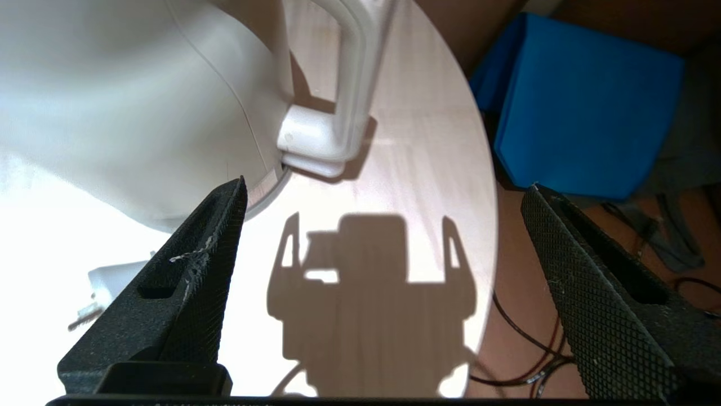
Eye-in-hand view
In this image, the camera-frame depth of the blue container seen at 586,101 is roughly 527 mm.
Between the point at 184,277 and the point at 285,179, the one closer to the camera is the point at 184,277.
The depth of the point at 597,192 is 588 mm.
